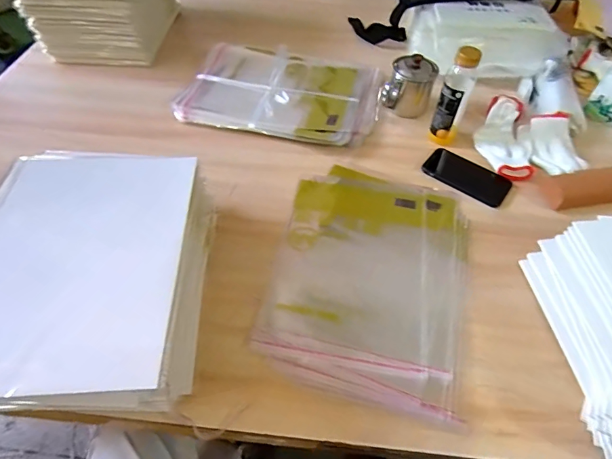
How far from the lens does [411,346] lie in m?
0.53

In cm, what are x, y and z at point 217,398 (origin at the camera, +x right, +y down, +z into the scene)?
(-10.3, 19.9, 48.2)

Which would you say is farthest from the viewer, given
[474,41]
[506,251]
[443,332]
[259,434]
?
[474,41]

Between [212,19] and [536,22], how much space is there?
0.72m

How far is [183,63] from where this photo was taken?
34.27 inches

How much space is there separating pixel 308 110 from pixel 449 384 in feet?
1.77

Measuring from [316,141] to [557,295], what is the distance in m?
0.46

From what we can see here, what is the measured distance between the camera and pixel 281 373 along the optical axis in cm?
50.5

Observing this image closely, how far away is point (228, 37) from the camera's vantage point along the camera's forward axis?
3.066 ft

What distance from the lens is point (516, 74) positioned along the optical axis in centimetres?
83.6

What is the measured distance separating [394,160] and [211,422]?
1.681 ft

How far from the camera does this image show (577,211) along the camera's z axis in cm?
66.2

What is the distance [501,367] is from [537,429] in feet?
0.25

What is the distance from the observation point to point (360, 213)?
0.66 metres

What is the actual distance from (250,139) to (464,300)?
469mm

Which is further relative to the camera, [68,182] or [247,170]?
[247,170]

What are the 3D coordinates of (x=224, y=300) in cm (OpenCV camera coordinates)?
(-10.7, 9.4, 54.4)

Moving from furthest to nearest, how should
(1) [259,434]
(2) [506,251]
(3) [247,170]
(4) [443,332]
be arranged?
1. (3) [247,170]
2. (2) [506,251]
3. (4) [443,332]
4. (1) [259,434]

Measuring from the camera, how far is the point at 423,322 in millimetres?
546

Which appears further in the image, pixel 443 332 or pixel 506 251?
pixel 506 251

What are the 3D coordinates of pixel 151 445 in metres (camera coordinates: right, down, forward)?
(-0.218, 0.305, 0.585)

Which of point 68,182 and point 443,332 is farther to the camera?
point 443,332

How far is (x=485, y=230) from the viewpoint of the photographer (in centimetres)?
64.0
